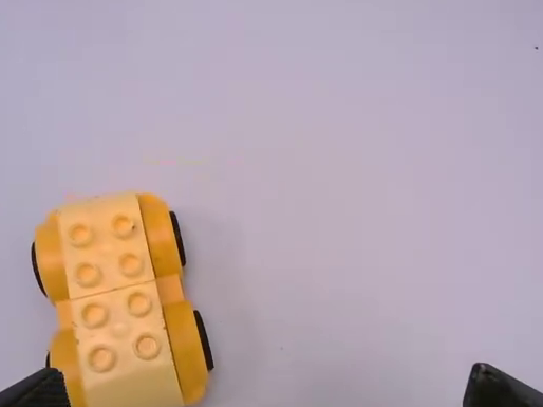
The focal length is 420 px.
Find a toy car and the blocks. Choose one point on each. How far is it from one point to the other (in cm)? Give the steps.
Toy car: at (164, 234), depth ≈ 17.3 cm
Blocks: at (115, 270), depth ≈ 15.8 cm
Difference in the image plane ≈ 2.0 cm
Depth difference = 17.3 − 15.8 = 1.5 cm
Total distance = √(difference in the image plane² + depth difference²) = √(2.0² + 1.5²) = 2.5 cm
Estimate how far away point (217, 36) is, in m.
0.260
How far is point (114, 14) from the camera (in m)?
0.254
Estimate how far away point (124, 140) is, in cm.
22.3
